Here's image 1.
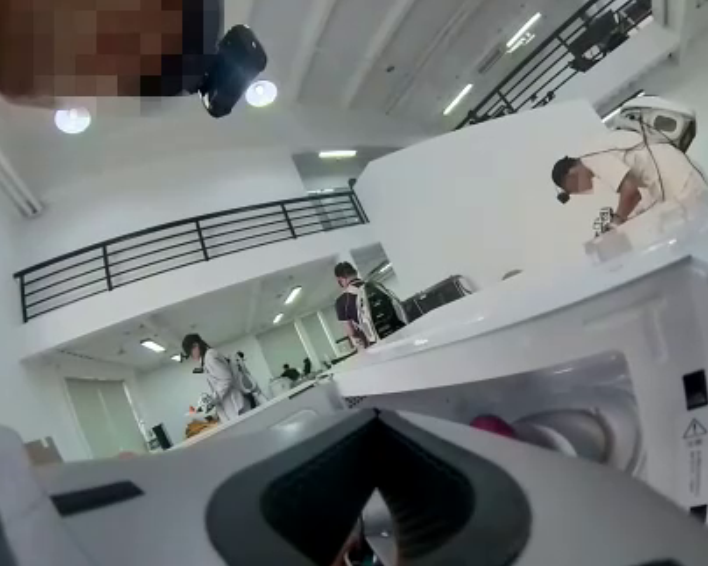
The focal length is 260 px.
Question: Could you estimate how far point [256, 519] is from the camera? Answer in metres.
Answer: 0.07

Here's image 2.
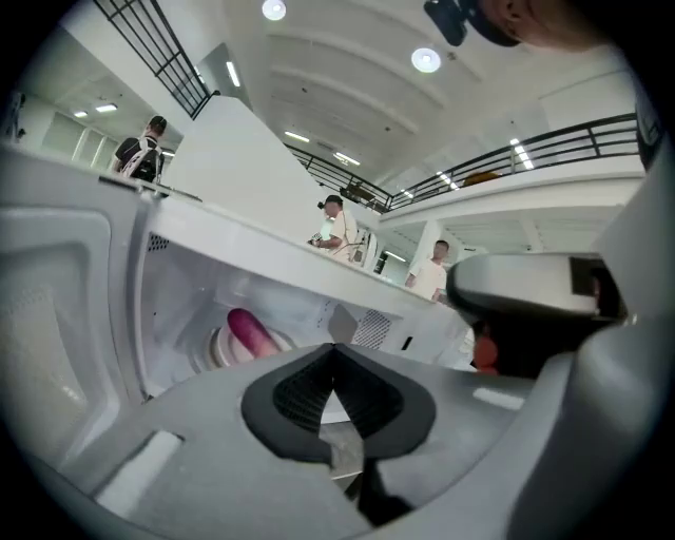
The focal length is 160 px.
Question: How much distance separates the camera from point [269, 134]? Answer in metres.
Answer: 2.69

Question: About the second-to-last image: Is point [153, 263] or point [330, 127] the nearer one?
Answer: point [153, 263]

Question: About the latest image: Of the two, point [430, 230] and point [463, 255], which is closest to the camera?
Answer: point [463, 255]

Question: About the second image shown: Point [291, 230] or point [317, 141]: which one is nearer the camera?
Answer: point [291, 230]

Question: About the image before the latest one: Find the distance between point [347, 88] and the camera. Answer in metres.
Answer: 5.77

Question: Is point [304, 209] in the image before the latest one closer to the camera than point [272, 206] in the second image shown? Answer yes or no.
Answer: No.

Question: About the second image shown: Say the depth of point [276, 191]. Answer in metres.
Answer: 2.95

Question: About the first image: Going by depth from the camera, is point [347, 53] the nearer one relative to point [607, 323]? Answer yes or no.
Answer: No.

